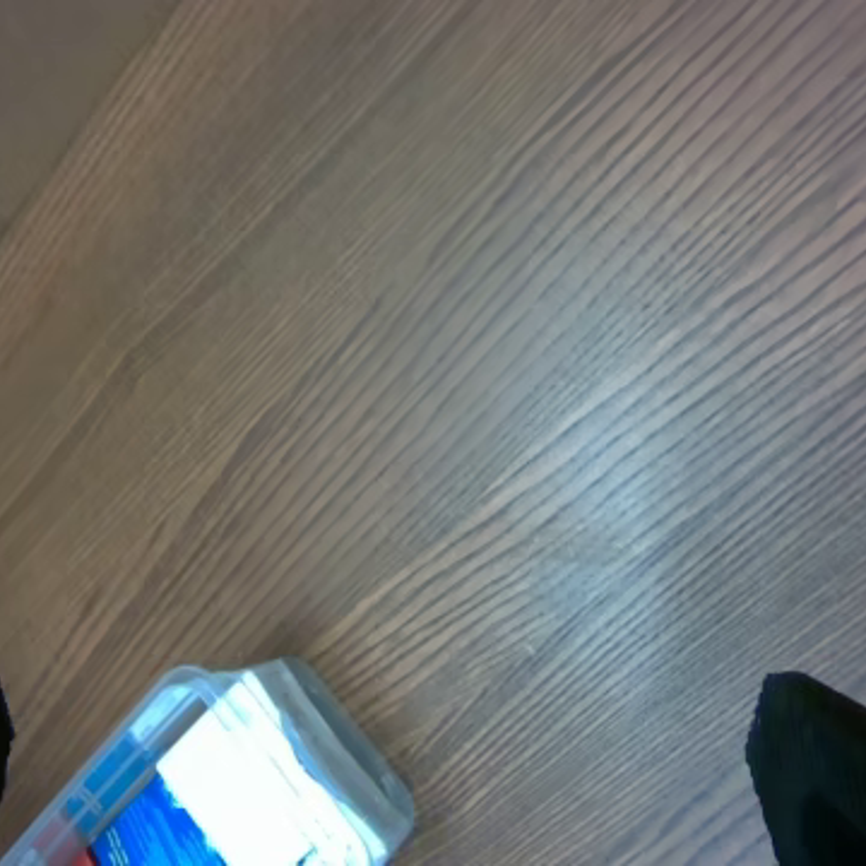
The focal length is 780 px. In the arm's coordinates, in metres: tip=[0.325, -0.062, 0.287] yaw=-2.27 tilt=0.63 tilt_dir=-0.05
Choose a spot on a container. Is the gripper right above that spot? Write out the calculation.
Container: at (239, 778)
Where the gripper would land: (628, 541)
Offset right in the picture ~ -0.186 m
Offset up in the picture ~ -0.124 m
Picture right, in the arm's axes = (cos(yaw), sin(yaw)) = (cos(-2.27), sin(-2.27)) = (-0.644, -0.765)
Picture up, in the arm's axes = (-sin(yaw), cos(yaw)) = (0.765, -0.644)
Move = offset right * picture right + offset up * picture up = -0.186 * (-0.644, -0.765) + (-0.124) * (0.765, -0.644) = (0.025, 0.222) m
New position = tip + move = (0.325, -0.062) + (0.025, 0.222) = (0.350, 0.160) m
Length of the move = sqrt(0.025**2 + 0.222**2) = 0.223 m
Lined up (within 0.02 m)? 0.223 >= 0.02, so no
